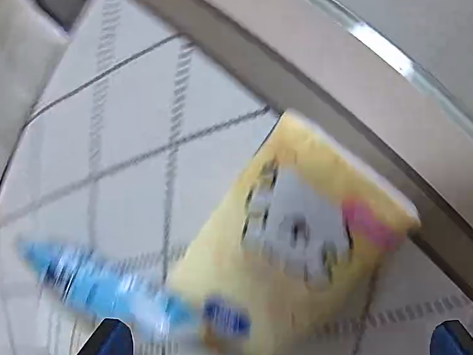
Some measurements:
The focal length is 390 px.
Does the width of the yellow tissue pack seen at column 309, row 220 exceed 12 cm?
no
Camera-to-yellow tissue pack seen at column 309, row 220 range?
18.0 cm
